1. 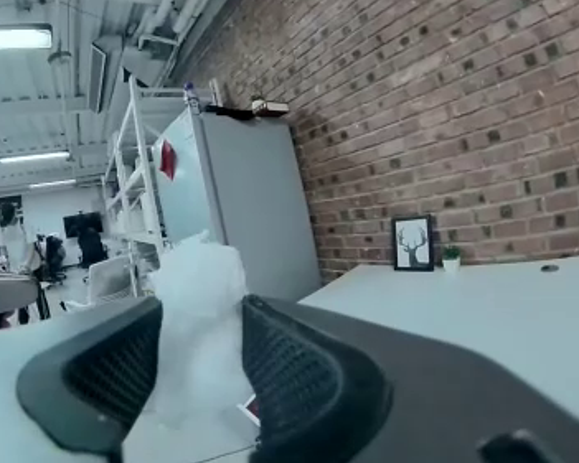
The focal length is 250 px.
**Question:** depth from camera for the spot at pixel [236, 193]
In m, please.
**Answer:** It's about 0.946 m away.

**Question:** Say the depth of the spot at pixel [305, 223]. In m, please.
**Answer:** The depth is 1.238 m.

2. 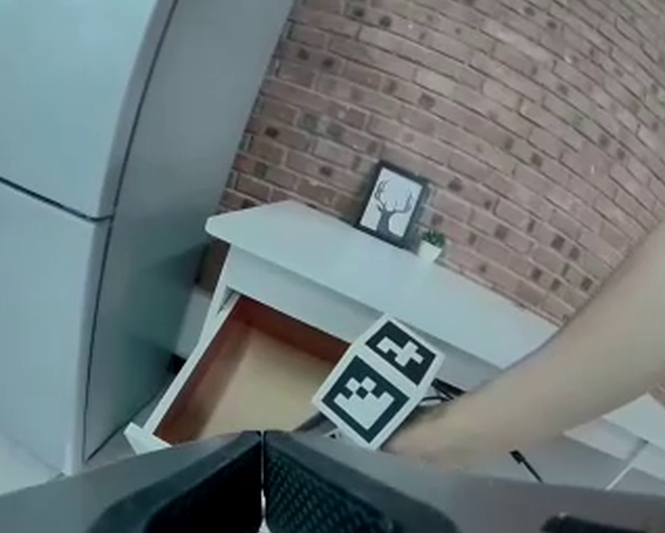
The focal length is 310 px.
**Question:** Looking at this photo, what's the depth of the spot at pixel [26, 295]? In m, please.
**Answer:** Roughly 0.364 m.

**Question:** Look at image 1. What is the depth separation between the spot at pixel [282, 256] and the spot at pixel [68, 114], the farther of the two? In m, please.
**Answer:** Something like 0.999 m.

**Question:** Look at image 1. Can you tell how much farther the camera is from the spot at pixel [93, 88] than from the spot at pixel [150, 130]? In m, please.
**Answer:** The spot at pixel [93, 88] is 0.555 m farther back.

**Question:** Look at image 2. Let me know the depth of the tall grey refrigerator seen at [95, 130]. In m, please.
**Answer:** It's 0.304 m away.

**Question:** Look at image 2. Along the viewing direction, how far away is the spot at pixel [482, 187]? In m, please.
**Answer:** Depth: 0.895 m.

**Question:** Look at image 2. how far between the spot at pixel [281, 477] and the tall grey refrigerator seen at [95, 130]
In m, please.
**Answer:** I'd say 0.422 m.

